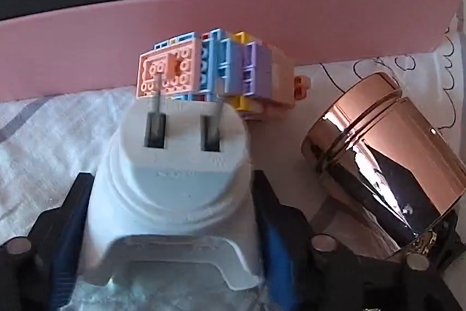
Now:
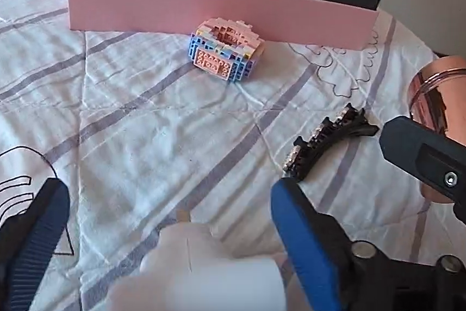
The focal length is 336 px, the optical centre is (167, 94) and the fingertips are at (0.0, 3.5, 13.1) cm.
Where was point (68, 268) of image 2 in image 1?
out of view
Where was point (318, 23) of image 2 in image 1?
[366, 24]
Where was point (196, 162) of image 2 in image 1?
out of view
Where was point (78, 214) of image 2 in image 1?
out of view
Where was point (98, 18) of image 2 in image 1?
out of view
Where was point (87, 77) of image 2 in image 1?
out of view
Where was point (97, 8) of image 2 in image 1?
out of view
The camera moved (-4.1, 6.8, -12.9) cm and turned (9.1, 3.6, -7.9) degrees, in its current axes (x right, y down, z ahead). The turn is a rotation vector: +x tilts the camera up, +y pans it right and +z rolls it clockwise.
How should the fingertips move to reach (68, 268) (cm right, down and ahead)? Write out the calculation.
In image 1: out of view, so can't triangulate
Depth by eye ≈ 12.5 cm
Right of the camera ≈ -4.2 cm
Down from the camera ≈ 7.4 cm
Offset = (right, down, depth) - fingertips = (-4.2, 7.4, 12.5) - (0.0, 3.5, 13.1) = (-4.2, 3.9, -0.6) cm
If I closed now, would that point be between the fingertips? no
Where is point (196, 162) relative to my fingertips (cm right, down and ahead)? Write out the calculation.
In image 1: out of view, so can't triangulate
Depth by eye ≈ 17.9 cm
Right of the camera = (x - centre x) × depth / focal length = (196 - 167) × 17.9 / 336 = 1.5 cm
Down from the camera = (y - centre y) × depth / focal length = (162 - 94) × 17.9 / 336 = 3.6 cm
Offset = (right, down, depth) - fingertips = (1.5, 3.6, 17.9) - (0.0, 3.5, 13.1) = (1.5, 0.1, 4.8) cm
If I closed now, would that point be between the fingertips? no
